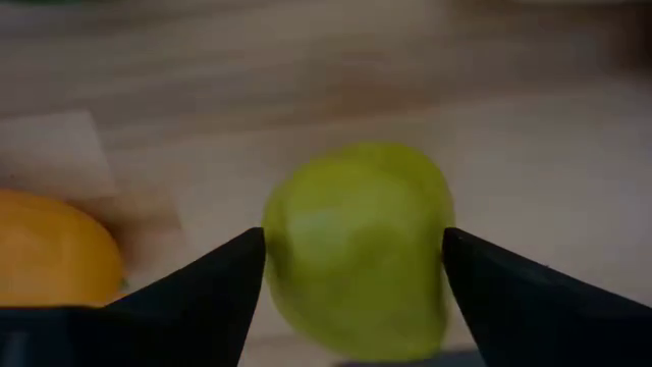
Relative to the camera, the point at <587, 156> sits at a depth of 14.5cm.
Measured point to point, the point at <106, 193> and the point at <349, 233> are 13.0cm apart.
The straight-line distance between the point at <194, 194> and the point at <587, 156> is 18.1cm.
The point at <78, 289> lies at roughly 13.7cm from the camera.
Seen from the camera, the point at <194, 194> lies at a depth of 15.8cm.
